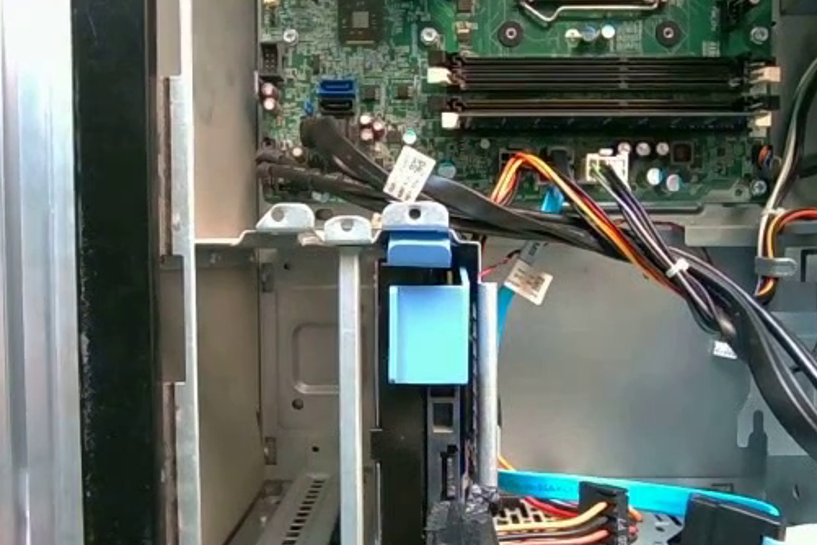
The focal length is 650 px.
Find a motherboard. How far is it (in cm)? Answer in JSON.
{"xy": [473, 20], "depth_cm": 30.7}
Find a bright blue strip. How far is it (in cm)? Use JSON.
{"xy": [661, 498], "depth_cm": 19.3}
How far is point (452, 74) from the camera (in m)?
0.29
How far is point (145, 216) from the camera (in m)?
0.15
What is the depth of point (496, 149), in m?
0.31
